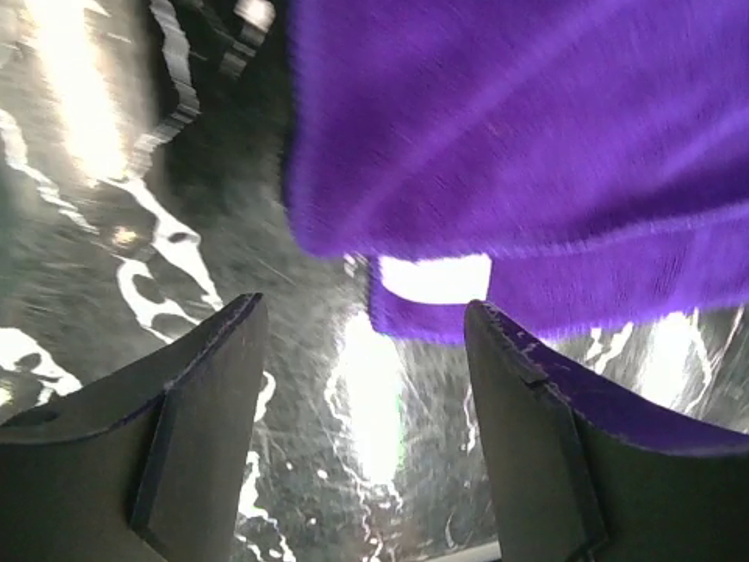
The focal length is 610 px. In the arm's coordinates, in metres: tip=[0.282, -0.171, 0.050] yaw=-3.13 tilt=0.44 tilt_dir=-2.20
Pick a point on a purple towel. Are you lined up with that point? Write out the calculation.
Purple towel: pixel (583, 72)
Spot straight below the gripper: (334, 246)
Gap right in the image: about 0.069 m
Gap up in the image: about 0.049 m
Image right, in the arm's axes = (cos(yaw), sin(yaw)) = (cos(-3.13), sin(-3.13)) = (-1.000, -0.012)
Image up, in the arm's axes = (-sin(yaw), cos(yaw)) = (0.012, -1.000)
Move = gap right * image right + gap up * image up = 0.069 * (-1.000, -0.012) + 0.049 * (0.012, -1.000) = (-0.068, -0.050) m
Target = tip + move = (0.282, -0.171) + (-0.068, -0.050) = (0.214, -0.221) m
Distance to move = sqrt((-0.068)^2 + (-0.050)^2) = 0.084 m
Lined up (within 0.02 m)? 0.084 >= 0.02, so no
